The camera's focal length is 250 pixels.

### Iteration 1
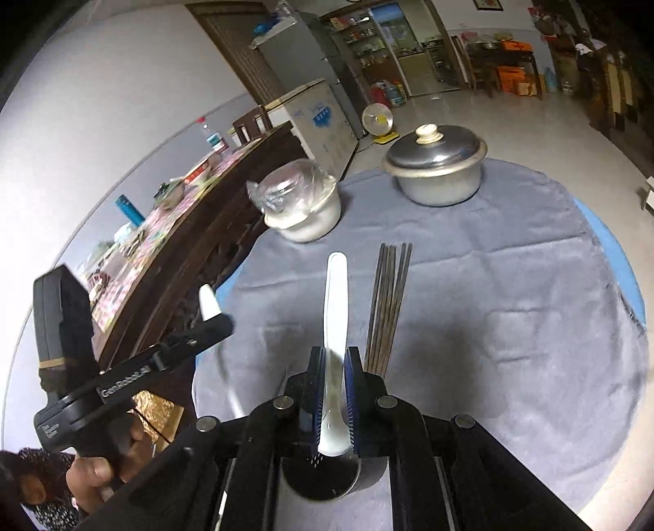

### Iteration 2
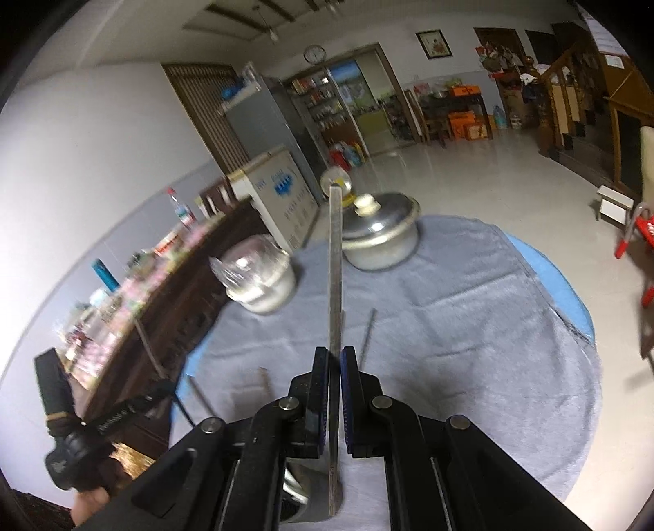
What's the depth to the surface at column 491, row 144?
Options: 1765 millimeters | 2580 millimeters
2580 millimeters
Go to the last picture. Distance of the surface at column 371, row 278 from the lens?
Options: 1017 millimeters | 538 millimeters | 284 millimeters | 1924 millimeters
538 millimeters
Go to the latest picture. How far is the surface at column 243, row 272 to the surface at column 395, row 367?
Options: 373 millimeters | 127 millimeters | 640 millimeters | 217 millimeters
373 millimeters
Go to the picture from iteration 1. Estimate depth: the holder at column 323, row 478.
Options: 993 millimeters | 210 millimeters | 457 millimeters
210 millimeters
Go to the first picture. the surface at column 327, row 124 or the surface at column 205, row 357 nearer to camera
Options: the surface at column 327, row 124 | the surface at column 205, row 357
the surface at column 205, row 357
